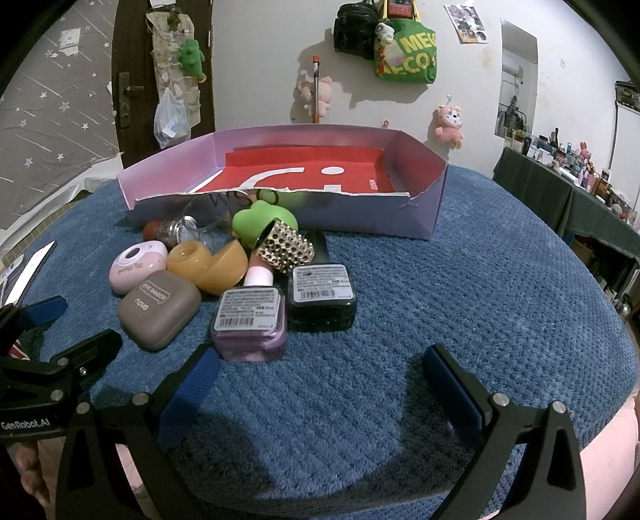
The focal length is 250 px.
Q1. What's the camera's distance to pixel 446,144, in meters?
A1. The depth is 1.154 meters.

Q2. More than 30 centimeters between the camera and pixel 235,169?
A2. Yes

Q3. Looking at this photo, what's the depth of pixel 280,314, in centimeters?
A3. Estimated at 11.2 centimeters.

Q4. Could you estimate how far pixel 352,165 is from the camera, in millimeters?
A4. About 342 millimeters from the camera.

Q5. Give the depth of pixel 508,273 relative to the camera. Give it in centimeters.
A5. Approximately 16.1 centimeters.

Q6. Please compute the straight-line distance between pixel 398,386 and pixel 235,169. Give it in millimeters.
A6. The distance is about 383 millimeters.

